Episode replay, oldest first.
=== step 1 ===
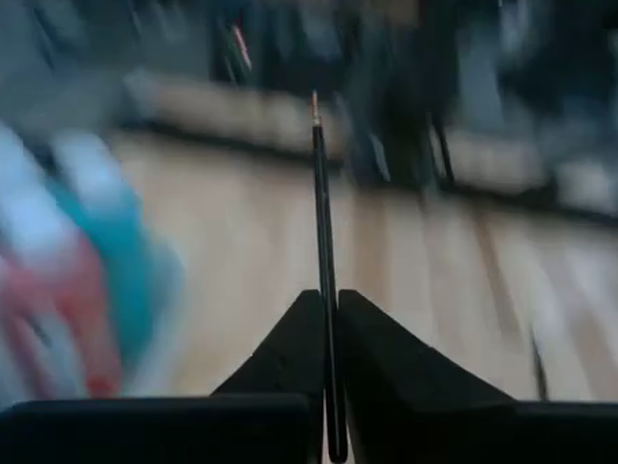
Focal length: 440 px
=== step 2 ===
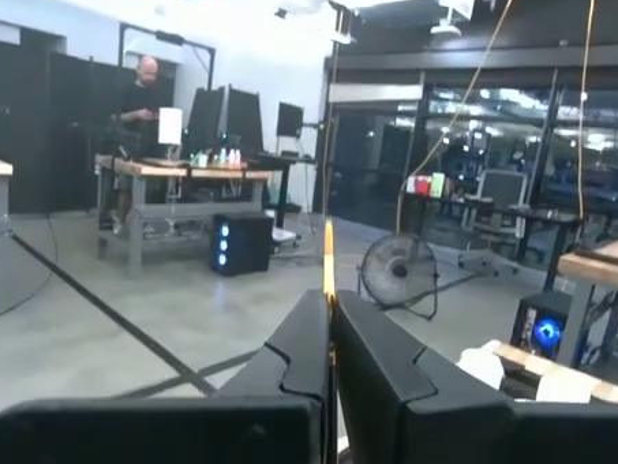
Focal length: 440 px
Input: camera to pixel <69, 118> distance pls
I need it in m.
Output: about 4.172 m
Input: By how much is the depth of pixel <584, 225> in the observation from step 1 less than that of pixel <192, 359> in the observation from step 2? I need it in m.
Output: 1.616 m
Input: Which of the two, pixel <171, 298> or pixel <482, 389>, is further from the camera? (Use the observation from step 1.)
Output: pixel <171, 298>
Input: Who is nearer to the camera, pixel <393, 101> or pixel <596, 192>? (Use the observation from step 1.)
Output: pixel <393, 101>
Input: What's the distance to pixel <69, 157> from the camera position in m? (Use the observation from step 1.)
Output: about 0.242 m
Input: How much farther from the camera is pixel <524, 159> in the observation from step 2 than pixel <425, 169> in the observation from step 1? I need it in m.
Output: 3.706 m
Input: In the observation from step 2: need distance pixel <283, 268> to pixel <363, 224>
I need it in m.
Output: about 1.644 m
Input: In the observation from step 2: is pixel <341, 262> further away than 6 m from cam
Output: no
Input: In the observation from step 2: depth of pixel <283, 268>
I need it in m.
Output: about 3.941 m
